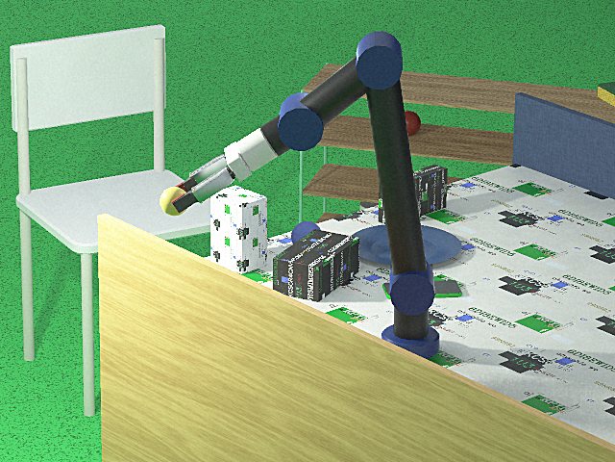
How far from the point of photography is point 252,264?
5373mm

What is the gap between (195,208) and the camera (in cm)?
649.5

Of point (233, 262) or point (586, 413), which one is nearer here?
point (586, 413)

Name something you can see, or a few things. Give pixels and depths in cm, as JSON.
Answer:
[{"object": "box", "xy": [238, 229], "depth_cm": 533.0}]

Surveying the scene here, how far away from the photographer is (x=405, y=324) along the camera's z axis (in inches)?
195.18

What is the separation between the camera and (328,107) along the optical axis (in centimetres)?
482.3

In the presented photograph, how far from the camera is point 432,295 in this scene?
4916mm

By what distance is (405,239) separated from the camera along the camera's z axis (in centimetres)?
489.2

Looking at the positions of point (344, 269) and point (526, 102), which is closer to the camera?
point (344, 269)

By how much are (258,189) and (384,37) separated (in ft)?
10.471

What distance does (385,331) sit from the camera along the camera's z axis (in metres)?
5.002

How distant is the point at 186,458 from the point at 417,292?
2.059ft

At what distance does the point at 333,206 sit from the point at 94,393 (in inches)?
63.57

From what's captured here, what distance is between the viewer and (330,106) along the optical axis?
482.2 cm

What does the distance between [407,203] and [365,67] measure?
28.5cm

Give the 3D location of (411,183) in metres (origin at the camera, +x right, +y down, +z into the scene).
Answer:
(0.196, -0.090, 4.868)

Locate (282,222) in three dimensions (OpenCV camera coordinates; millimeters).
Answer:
(-76, -24, 7696)

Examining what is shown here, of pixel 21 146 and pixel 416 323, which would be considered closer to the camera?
pixel 416 323
